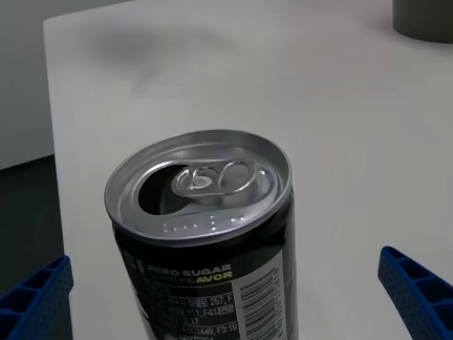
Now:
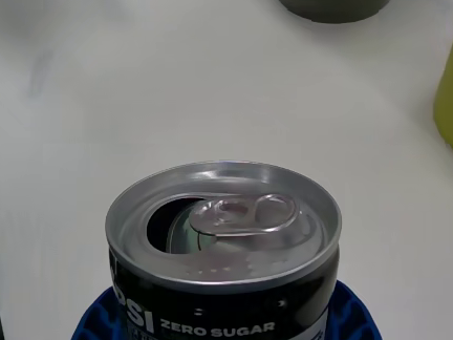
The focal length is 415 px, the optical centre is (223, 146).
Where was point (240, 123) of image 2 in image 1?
[389, 108]
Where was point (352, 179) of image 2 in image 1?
out of view
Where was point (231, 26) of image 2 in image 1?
[354, 49]
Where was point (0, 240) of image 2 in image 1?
[84, 199]
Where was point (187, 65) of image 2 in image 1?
[311, 72]
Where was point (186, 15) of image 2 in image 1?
[302, 45]
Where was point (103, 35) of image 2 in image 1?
[214, 58]
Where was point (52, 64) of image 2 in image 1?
[161, 75]
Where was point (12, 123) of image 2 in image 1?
[113, 110]
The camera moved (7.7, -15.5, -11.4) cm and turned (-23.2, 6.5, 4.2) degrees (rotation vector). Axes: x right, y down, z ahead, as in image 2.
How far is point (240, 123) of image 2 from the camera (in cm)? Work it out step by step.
Same point in image 1: (389, 108)
Lens distortion: small
With the camera's turn undone = (389, 108) rotated by (23.2, -6.5, -4.2) degrees = (344, -85)
Parallax in y = -85 − 123 = -208 px
Pixels from centre = -85 − 146 = -231 px
Depth = (focal length × move down − pixels from centre × move ahead) / parallax = (415 × (-15.5) − (-231) × (-11.4)) / (-208) = (-6432.5 − 2633.4) / (-208) = -9065.9 / (-208) = 43.6 cm
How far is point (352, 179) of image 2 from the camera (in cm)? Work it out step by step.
Same point in image 1: out of view, so can't triangulate
Depth ≈ 38.4 cm
